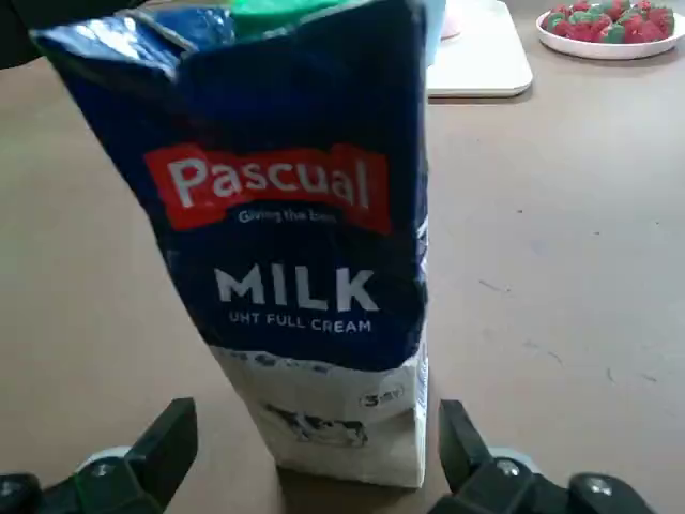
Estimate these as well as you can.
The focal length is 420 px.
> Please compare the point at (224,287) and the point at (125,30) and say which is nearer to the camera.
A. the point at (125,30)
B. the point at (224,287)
A.
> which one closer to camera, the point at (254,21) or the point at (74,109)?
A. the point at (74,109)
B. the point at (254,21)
B.
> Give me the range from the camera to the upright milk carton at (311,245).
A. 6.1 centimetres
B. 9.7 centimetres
B.
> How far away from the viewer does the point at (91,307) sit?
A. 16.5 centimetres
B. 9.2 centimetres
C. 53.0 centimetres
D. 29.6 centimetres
D.
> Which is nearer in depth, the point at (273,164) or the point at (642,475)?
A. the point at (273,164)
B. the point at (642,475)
A.
